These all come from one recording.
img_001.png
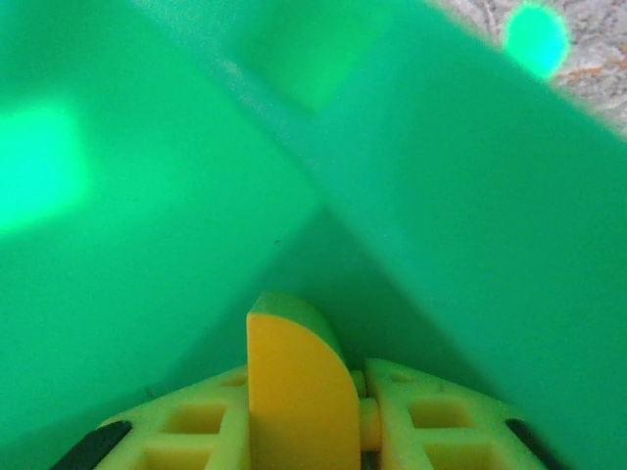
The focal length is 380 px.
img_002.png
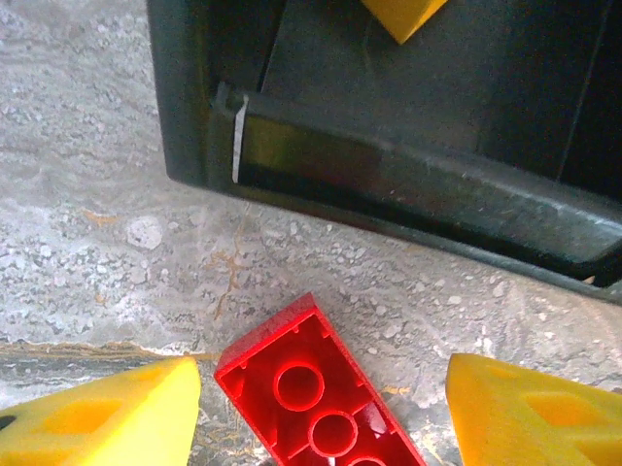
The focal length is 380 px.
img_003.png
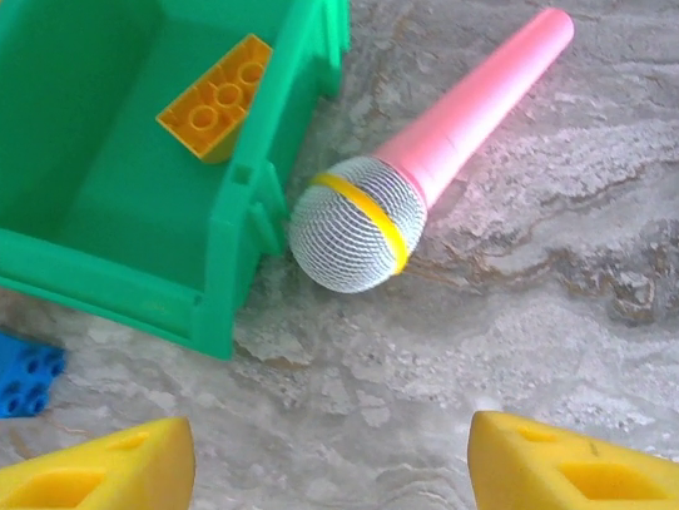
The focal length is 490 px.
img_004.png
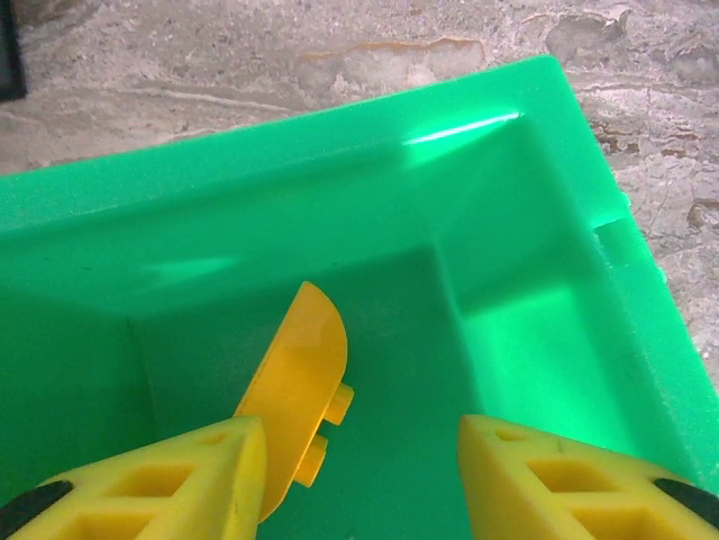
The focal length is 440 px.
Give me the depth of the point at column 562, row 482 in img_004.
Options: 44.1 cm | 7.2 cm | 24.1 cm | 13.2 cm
7.2 cm
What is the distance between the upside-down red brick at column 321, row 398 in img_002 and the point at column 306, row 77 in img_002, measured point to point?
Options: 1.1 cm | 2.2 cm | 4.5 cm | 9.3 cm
9.3 cm
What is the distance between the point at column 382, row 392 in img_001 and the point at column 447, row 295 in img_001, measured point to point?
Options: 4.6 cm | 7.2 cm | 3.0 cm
3.0 cm
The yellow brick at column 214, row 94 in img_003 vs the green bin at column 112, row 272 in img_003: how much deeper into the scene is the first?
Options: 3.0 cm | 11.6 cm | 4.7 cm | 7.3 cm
4.7 cm
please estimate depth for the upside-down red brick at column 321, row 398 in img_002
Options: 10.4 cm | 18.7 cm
10.4 cm
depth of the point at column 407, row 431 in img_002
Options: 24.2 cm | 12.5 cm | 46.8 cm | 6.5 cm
12.5 cm
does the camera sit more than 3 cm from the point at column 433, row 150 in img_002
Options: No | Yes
Yes
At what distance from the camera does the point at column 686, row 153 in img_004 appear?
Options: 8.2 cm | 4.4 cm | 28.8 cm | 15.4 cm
15.4 cm
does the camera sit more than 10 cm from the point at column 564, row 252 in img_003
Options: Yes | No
Yes
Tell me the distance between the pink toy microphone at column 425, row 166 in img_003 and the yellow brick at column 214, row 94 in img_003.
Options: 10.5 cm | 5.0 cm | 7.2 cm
10.5 cm
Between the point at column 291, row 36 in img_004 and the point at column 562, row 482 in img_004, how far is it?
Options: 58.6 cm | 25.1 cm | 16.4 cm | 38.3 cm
16.4 cm
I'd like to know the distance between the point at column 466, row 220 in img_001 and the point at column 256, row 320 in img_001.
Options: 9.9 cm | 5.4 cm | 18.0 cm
5.4 cm
